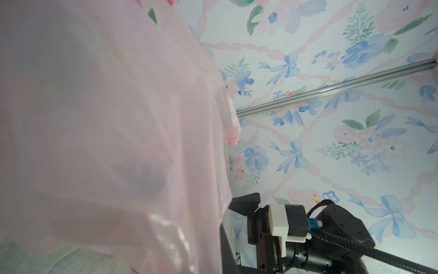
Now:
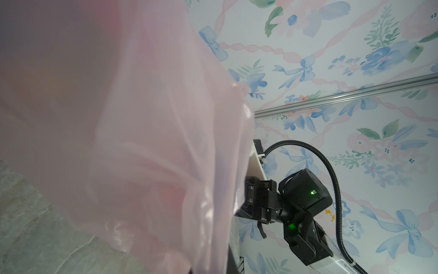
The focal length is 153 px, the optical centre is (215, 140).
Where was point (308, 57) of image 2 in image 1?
[291, 53]
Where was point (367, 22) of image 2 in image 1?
[343, 17]
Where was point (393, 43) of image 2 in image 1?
[370, 37]
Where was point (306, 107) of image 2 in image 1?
[293, 102]
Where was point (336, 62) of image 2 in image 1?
[318, 57]
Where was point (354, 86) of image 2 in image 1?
[338, 79]
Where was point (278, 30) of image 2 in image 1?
[260, 28]
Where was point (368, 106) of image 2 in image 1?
[351, 98]
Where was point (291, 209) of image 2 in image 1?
moved
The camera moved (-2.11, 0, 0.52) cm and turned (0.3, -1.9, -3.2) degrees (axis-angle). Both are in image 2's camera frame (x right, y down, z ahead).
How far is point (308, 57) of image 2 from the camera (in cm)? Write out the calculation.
Match in image 1: (291, 53)
Lens distortion: small, but non-square pixels can throw off triangulation
Depth by eye ≈ 59.6 cm
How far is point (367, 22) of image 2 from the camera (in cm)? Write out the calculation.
Match in image 1: (343, 17)
Lens distortion: small, but non-square pixels can throw off triangulation
Depth by eye ≈ 47.8 cm
